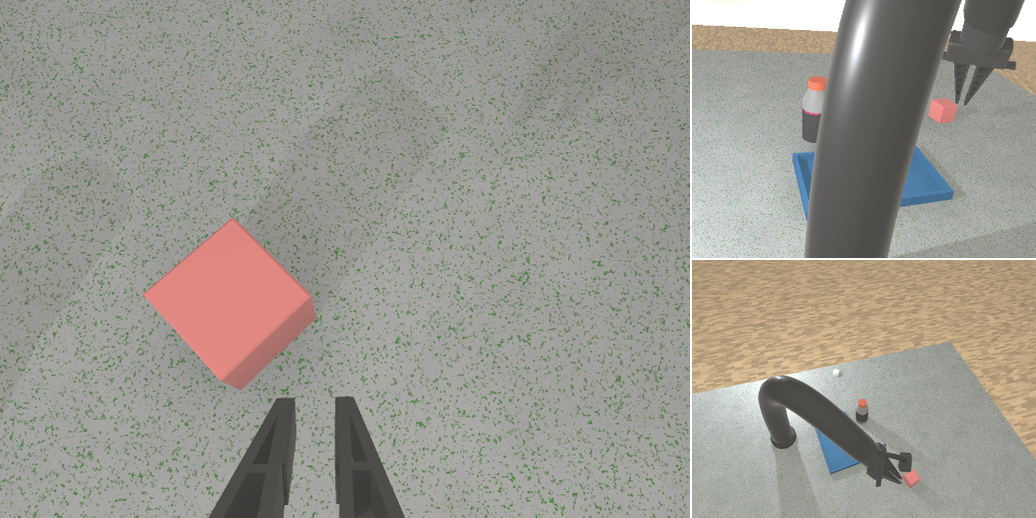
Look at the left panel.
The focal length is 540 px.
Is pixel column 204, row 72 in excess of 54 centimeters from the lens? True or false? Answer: False.
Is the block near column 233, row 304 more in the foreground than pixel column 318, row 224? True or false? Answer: True.
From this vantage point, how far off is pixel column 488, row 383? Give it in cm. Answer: 20.6
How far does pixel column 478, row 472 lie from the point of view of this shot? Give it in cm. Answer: 19.6
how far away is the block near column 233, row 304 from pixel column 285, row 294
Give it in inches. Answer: 0.7
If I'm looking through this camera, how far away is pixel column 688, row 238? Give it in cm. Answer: 22.6
